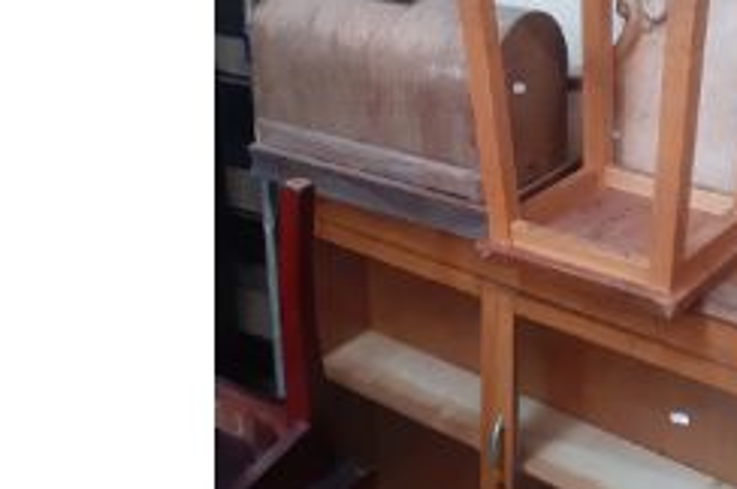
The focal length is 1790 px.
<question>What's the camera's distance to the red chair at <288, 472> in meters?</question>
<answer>2.24 meters</answer>
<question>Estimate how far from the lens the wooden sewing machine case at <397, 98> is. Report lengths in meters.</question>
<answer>2.28 meters</answer>
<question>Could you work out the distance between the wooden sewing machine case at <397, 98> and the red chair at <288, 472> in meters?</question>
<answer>0.49 meters</answer>
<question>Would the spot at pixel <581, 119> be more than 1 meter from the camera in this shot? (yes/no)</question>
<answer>yes</answer>
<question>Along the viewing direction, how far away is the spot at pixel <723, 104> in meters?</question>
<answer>2.27 meters</answer>
